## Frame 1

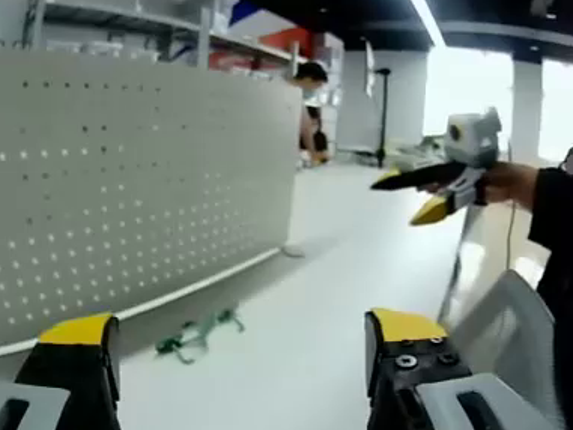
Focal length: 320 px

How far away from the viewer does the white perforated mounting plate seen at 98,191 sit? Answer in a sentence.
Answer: It's about 34 cm away.
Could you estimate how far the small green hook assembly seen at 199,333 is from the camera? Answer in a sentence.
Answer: I'd estimate 43 cm.
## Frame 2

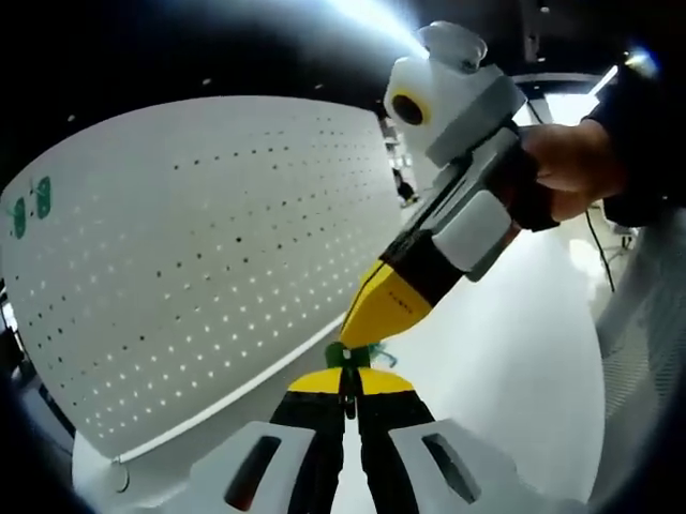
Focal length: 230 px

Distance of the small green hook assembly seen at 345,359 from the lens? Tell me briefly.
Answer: 12 cm, roughly.
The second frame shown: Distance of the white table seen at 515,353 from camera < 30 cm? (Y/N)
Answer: Y.
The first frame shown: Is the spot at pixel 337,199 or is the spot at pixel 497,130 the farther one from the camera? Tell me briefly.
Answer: The spot at pixel 337,199, I'd say.
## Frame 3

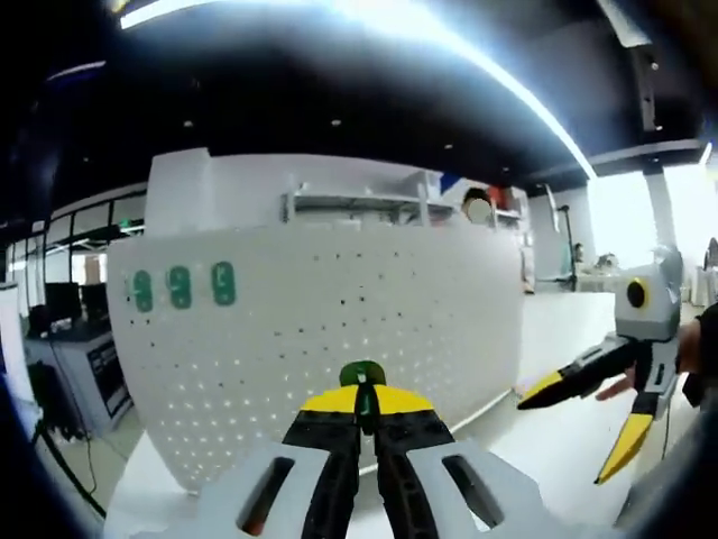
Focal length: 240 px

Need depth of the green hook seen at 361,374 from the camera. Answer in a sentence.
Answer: I'd say 12 cm.
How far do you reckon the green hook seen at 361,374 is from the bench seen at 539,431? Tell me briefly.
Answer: Just about 43 cm.
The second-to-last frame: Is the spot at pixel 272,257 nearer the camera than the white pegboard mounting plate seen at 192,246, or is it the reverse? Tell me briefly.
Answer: the white pegboard mounting plate seen at 192,246
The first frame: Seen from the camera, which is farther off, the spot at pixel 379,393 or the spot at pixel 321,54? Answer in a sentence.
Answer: The spot at pixel 321,54 is further away.
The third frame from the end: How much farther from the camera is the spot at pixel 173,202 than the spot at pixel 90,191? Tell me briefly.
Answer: 12 cm.
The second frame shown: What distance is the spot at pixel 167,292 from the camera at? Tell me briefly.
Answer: Depth: 18 cm.
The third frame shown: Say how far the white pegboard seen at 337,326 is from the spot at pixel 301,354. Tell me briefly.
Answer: Around 5 cm, point to point.
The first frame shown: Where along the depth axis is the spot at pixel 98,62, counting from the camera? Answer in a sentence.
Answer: The depth is 29 cm.
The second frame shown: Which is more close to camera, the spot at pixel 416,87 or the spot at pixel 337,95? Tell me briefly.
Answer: The spot at pixel 416,87, by the look of it.
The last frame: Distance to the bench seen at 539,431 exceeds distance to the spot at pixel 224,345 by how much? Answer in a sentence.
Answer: It's 5 cm farther away.
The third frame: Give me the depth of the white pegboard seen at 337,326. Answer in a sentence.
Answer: Its depth is about 27 cm.
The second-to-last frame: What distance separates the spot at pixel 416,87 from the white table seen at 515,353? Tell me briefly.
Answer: Looks like 26 cm.
